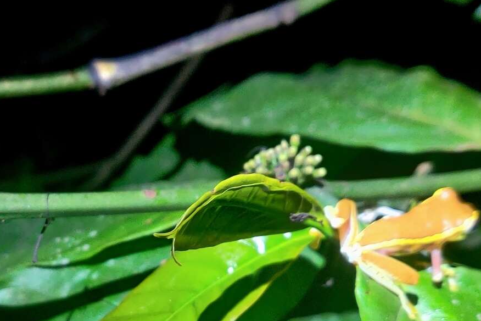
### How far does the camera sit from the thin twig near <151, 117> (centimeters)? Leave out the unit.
21.5

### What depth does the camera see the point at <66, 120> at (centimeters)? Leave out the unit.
24.7

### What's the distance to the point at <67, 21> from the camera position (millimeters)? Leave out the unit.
237

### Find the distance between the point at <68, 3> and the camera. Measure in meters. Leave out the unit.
0.235

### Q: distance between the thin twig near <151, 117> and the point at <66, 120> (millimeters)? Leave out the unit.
41

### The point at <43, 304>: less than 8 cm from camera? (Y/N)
N.

